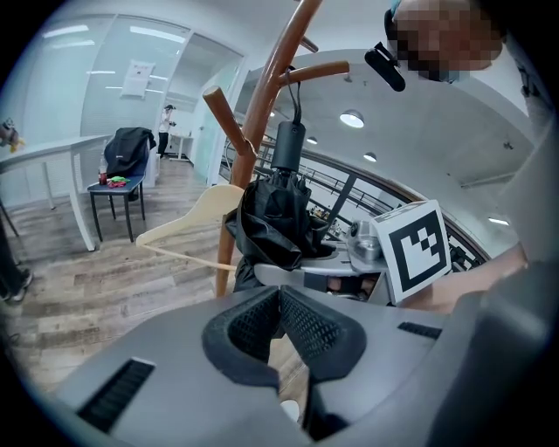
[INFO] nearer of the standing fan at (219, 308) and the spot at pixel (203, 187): no standing fan in this image
[INFO] farther from viewpoint the spot at pixel (328, 106) vs the umbrella: spot at pixel (328, 106)
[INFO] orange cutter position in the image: not visible
[INFO] the spot at pixel (373, 199) depth value (centimetres): 565
